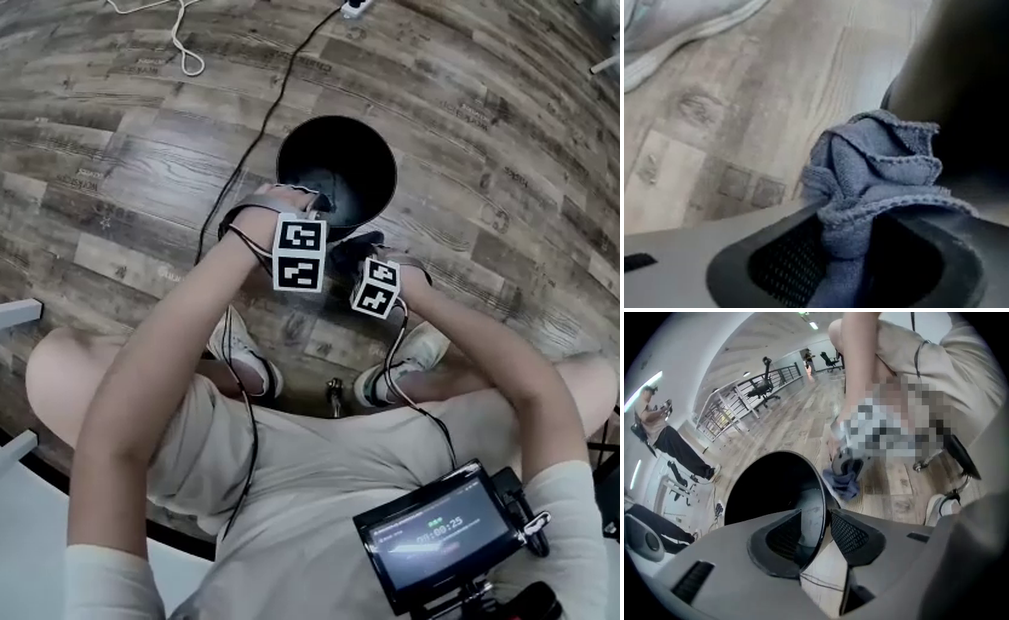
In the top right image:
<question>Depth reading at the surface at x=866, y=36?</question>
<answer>262 millimeters</answer>
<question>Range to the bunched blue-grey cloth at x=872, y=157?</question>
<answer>105 millimeters</answer>
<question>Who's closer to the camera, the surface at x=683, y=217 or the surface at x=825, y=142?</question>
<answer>The surface at x=825, y=142</answer>
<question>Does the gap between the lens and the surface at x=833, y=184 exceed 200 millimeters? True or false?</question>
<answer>False</answer>
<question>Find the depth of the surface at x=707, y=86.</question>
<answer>255 millimeters</answer>
